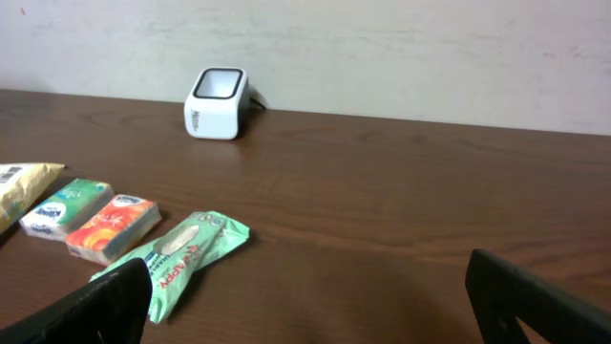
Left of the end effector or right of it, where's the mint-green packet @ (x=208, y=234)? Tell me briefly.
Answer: left
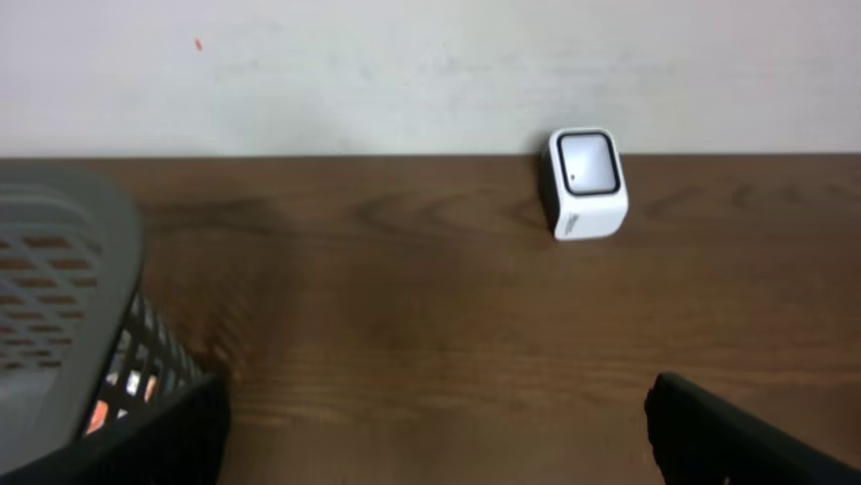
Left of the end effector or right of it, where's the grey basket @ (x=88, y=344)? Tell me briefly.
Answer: left
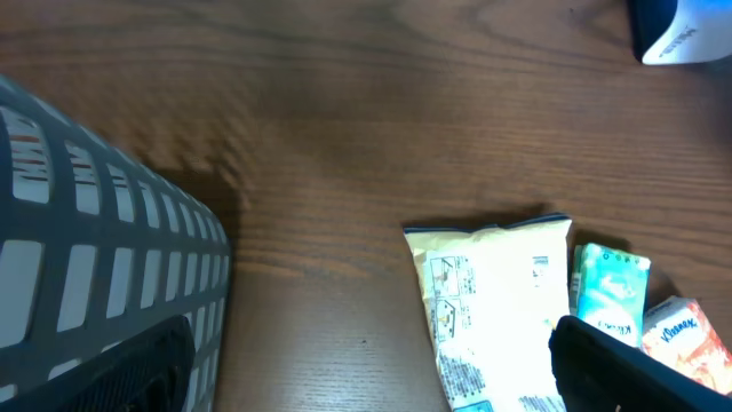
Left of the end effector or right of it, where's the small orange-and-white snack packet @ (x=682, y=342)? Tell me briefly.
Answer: right
